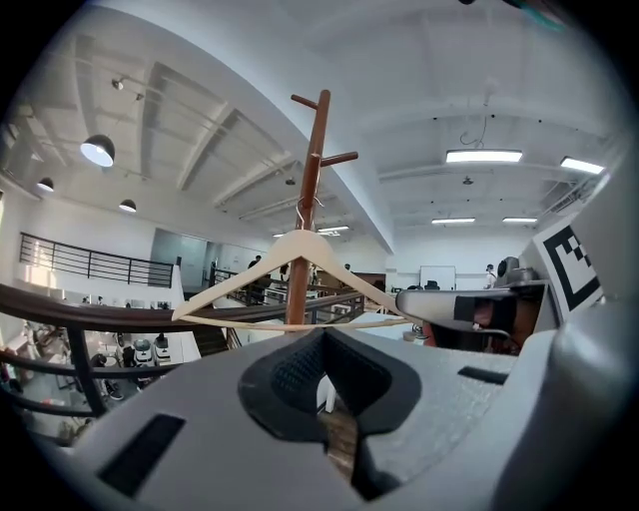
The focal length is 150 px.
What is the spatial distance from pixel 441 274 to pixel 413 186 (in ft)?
11.915

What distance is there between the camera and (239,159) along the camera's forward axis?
11.309 feet

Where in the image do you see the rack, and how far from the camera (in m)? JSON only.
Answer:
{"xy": [308, 190], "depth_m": 0.280}

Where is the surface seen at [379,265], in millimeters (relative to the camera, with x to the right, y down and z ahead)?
(2528, 479, 6359)

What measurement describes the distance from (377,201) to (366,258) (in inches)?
140.96

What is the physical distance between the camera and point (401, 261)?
232.59 inches

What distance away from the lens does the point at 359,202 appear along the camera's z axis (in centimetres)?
219.1

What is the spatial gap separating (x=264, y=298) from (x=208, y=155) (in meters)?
4.425

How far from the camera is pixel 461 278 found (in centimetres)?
455.8

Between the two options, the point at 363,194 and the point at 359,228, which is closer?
the point at 363,194

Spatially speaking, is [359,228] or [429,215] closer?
[429,215]

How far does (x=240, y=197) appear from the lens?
5206 millimetres

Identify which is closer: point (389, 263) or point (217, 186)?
point (217, 186)

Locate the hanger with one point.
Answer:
[301, 246]

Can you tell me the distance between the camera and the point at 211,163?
3.482 meters

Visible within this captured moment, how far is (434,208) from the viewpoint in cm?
452.5

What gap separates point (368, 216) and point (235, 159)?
3.880m

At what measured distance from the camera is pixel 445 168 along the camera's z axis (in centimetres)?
272.4

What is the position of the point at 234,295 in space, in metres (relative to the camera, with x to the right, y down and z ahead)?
(-3.276, 1.527, 5.069)
